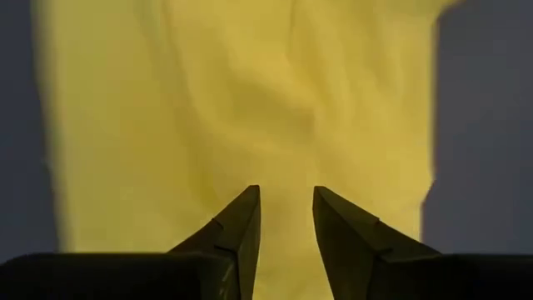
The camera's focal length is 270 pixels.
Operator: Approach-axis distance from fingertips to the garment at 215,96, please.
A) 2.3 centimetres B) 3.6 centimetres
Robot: B) 3.6 centimetres
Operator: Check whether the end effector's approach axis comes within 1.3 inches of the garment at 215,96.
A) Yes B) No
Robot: B) No
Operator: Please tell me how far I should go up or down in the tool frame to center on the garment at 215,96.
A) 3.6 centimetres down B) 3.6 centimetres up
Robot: B) 3.6 centimetres up
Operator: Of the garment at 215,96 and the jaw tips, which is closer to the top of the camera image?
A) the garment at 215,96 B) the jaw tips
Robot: A) the garment at 215,96
